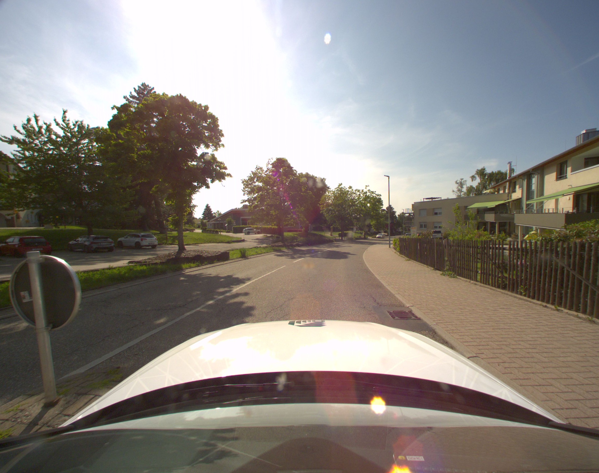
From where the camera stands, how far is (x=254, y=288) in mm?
6843

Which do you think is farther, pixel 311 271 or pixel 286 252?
pixel 286 252

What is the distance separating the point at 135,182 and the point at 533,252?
1664 cm

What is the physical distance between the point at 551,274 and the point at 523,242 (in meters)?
0.81

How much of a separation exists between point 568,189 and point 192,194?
29116 mm

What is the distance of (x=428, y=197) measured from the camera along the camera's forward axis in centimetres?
6022

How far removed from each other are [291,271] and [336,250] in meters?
13.8

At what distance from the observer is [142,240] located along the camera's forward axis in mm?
22202

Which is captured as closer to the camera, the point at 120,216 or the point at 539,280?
the point at 539,280

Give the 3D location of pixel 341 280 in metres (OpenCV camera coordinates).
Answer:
(1.29, 1.53, 7.63)

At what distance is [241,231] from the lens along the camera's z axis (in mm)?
62469

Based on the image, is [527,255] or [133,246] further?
[133,246]

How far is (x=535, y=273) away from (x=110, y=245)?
26158 mm

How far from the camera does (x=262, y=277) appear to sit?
8.36 meters

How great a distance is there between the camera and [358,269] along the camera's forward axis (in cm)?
1030

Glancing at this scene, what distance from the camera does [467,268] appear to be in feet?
22.6

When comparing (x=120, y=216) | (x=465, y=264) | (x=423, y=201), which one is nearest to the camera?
(x=465, y=264)

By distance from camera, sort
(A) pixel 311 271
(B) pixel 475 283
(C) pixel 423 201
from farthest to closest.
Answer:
(C) pixel 423 201 → (A) pixel 311 271 → (B) pixel 475 283

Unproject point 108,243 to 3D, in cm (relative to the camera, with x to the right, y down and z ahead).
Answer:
(-1684, 73, 1935)

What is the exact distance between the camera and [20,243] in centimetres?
1553

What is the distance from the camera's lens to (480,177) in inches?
2235

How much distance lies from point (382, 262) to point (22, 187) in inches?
1149

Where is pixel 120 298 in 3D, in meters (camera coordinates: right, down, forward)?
(-4.67, 1.60, 5.71)
